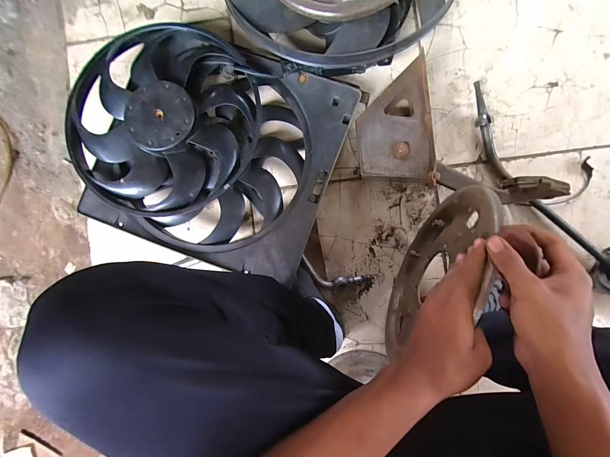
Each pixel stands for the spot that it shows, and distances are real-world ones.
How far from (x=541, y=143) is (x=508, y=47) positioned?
0.202m

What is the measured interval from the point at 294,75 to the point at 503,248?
1.555ft

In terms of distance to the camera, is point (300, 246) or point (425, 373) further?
point (300, 246)

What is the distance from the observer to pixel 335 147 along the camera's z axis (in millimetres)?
549

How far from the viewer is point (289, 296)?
1.578ft

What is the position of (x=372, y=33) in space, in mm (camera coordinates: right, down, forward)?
(119, -342, 501)

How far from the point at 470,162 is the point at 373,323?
39.6 cm

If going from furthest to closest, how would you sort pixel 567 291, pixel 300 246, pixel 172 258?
pixel 172 258
pixel 300 246
pixel 567 291

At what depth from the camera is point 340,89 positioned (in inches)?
21.66

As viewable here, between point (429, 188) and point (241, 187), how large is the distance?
396mm

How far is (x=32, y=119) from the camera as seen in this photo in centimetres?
59.0

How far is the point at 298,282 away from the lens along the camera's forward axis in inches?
21.88

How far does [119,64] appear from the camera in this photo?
1.900 ft

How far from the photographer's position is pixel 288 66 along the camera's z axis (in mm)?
535

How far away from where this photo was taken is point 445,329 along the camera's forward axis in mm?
294

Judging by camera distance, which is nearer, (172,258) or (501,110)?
(501,110)

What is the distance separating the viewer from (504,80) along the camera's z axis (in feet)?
1.886

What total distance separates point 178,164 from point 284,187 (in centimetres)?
21.6

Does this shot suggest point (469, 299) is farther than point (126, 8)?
No

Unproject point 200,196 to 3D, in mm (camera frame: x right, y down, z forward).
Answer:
(-202, -62, 552)

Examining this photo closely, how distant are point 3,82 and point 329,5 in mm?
654

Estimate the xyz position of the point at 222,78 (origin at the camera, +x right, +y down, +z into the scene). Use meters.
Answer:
(-0.168, -0.307, 0.581)

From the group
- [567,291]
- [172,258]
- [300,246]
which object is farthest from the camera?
[172,258]
